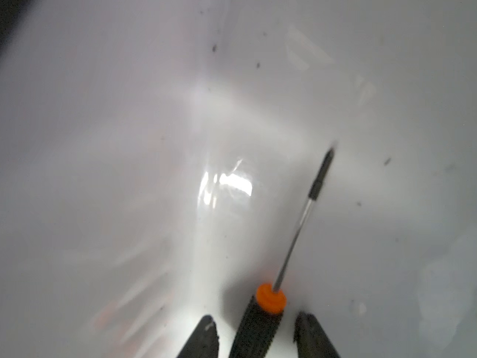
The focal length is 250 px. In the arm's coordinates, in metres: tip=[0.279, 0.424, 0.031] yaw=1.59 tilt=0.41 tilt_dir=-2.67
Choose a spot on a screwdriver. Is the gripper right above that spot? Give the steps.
Screwdriver: pixel (254, 353)
Spot straight below the gripper: (256, 332)
Error right in the picture ~ 0.000 m
Error up in the picture ~ -0.008 m
Picture right, in the arm's axes = (cos(yaw), sin(yaw)) = (cos(1.59), sin(1.59)) = (-0.019, 1.000)
Picture up, in the arm's axes = (-sin(yaw), cos(yaw)) = (-1.000, -0.019)
Move = error right * picture right + error up * picture up = 0.000 * (-0.019, 1.000) + (-0.008) * (-1.000, -0.019) = (0.008, 0.000) m
Target = tip + move = (0.279, 0.424) + (0.008, 0.000) = (0.287, 0.424) m
Distance to move = sqrt(0.008**2 + 0.000**2) = 0.008 m
Lined up (within 0.02 m)? 0.008 < 0.02, so yes
